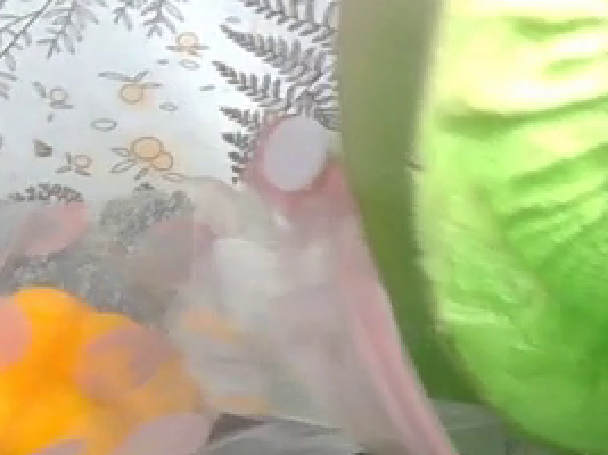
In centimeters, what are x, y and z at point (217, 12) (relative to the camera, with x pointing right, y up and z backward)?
(-3.3, 8.9, -44.6)

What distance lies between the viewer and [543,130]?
0.124 metres

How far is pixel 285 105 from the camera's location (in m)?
0.434

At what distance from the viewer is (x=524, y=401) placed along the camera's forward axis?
0.130 m

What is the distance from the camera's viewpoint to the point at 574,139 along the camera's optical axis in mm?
125

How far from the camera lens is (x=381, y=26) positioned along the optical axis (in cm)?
12.5

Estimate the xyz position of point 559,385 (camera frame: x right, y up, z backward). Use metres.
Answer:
(0.035, -0.021, -0.130)

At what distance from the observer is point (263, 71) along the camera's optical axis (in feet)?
1.437

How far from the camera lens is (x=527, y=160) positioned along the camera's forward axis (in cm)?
12.5

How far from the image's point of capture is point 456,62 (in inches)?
4.70

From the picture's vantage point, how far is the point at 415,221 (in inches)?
4.94

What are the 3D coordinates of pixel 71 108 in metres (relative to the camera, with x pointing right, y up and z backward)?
(-0.085, 0.044, -0.417)

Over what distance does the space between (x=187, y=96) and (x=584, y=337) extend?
0.314m
